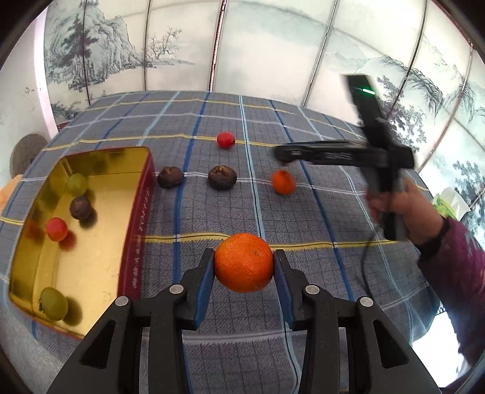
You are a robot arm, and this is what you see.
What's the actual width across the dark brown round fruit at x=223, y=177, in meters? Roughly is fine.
0.04 m

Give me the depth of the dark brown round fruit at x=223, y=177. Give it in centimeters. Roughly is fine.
25 cm

